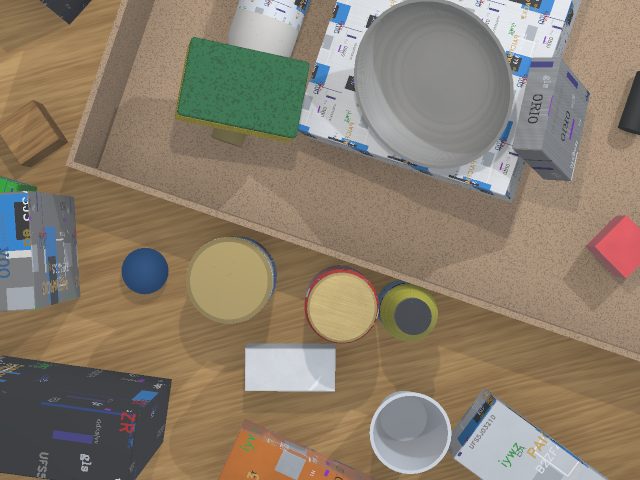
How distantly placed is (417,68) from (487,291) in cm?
23.0

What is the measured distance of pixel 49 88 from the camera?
1.177 metres

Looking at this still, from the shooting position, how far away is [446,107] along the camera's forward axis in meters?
1.076

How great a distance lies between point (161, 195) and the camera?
3.472 feet

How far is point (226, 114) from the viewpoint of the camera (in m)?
1.079

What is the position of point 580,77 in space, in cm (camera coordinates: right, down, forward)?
(24.3, -15.1, 117.4)

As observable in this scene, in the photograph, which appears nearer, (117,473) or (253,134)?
(117,473)

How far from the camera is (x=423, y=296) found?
1057mm

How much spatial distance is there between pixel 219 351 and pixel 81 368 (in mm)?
128

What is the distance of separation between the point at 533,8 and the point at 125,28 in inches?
13.77

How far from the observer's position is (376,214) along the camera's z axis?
1175 mm

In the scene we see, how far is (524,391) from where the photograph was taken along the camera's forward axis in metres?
1.180

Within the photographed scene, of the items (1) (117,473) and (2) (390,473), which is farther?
(2) (390,473)

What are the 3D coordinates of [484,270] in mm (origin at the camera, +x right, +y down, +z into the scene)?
(153, 28, 1176)

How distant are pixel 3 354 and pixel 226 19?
14.80 inches

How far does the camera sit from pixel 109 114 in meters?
1.143
